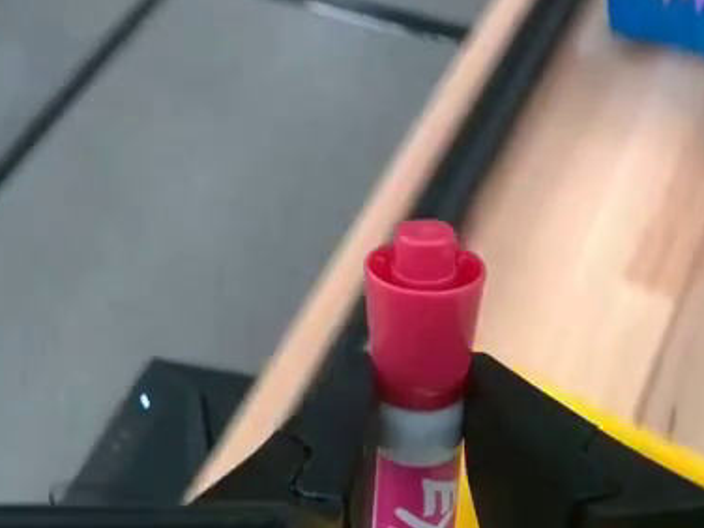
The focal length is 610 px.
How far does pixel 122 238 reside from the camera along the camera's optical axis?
1.442 meters

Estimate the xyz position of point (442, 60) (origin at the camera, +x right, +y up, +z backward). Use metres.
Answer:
(0.226, 0.502, -1.507)

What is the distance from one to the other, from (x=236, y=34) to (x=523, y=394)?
1.789 meters

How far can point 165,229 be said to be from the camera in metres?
1.428

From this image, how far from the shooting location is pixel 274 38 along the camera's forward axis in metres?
1.671

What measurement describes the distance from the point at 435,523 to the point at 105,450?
633mm

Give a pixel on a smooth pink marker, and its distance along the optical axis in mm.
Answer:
(418,425), 97 mm

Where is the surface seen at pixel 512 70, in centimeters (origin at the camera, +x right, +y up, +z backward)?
(7.8, 9.4, -29.5)

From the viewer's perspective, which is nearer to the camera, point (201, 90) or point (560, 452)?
point (560, 452)

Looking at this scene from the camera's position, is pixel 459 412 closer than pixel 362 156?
Yes

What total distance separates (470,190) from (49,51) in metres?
1.947

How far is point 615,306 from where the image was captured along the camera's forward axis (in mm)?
246

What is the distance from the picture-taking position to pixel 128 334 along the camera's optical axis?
4.302 ft

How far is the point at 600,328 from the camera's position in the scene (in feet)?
0.799

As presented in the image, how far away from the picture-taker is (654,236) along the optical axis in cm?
25.7

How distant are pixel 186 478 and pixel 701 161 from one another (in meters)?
0.540

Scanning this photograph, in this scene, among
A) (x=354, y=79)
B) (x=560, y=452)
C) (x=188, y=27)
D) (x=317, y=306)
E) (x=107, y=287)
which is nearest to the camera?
(x=560, y=452)

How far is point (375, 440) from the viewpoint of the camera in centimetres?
8.2
